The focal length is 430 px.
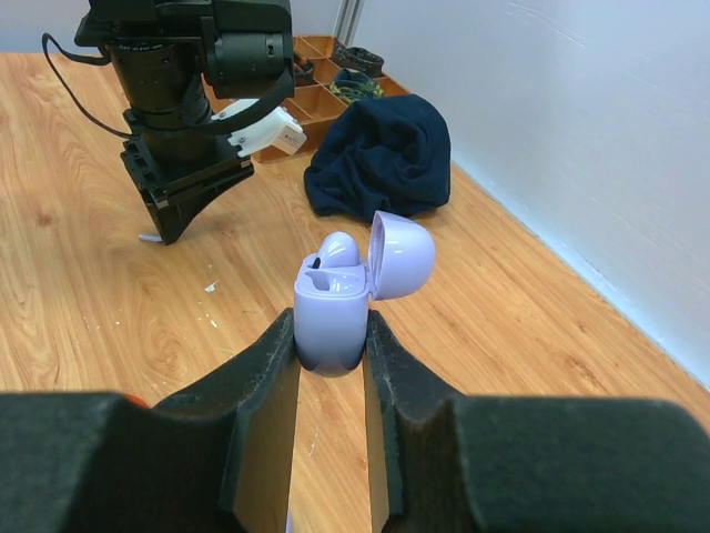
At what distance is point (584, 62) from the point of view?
0.573m

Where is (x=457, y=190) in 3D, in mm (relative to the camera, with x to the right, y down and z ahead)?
(168, -116, 684)

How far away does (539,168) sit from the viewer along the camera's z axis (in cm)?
65.9

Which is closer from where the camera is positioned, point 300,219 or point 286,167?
point 300,219

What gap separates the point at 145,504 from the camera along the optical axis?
42 millimetres

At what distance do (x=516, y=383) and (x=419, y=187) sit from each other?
254 mm

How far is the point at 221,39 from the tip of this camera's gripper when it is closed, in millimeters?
230

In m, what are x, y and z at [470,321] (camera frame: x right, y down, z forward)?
(0.136, 0.066, 0.492)

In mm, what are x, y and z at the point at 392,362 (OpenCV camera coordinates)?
(9, 22, 97)

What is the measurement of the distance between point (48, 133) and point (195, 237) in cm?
23.0

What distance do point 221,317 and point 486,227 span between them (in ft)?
1.351

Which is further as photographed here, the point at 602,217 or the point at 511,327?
the point at 602,217

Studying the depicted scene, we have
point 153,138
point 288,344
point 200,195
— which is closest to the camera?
point 288,344

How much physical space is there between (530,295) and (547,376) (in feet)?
0.399

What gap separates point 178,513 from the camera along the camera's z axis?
5.0 centimetres

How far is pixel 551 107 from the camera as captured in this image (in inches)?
24.42

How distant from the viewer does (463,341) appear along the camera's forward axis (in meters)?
0.467

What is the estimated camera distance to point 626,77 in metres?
0.540

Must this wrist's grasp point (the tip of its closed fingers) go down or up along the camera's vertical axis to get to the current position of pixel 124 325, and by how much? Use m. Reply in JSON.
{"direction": "down", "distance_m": 0.033}

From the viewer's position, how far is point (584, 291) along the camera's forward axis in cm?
59.8

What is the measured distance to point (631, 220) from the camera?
57.8 centimetres

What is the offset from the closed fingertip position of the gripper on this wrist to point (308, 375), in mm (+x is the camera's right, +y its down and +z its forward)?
(-32, 80, 235)

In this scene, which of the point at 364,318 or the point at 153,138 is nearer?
the point at 364,318

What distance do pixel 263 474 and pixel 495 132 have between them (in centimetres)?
71.7

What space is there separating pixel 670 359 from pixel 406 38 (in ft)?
2.188

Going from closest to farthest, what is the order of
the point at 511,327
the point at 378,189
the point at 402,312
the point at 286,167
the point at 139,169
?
the point at 139,169 < the point at 402,312 < the point at 511,327 < the point at 378,189 < the point at 286,167

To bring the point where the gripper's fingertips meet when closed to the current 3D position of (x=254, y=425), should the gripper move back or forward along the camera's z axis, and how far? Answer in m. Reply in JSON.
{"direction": "back", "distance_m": 0.077}
